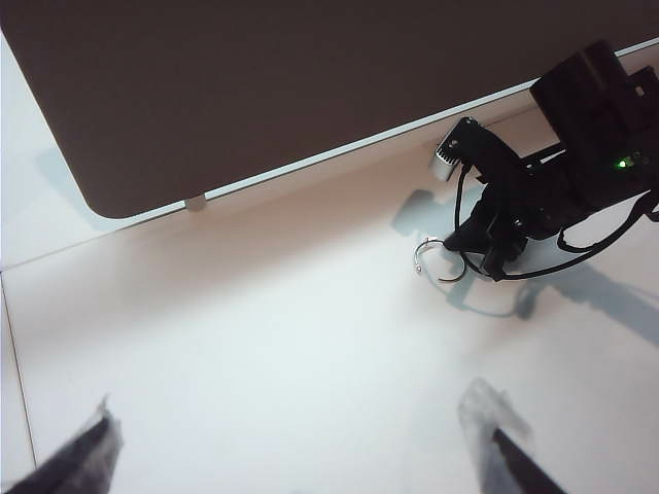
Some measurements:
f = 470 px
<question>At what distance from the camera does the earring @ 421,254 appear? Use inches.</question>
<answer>Close to 19.6 inches.</answer>
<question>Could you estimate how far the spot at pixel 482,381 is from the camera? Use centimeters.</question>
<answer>The spot at pixel 482,381 sits about 40.4 centimeters away.</answer>
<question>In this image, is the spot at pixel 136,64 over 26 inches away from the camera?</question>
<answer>no</answer>
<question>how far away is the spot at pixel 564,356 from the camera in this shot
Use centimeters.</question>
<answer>About 42.2 centimeters from the camera.</answer>
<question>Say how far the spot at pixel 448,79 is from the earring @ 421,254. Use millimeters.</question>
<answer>They're about 249 millimeters apart.</answer>
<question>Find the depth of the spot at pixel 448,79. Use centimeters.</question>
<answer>The spot at pixel 448,79 sits about 59.8 centimeters away.</answer>
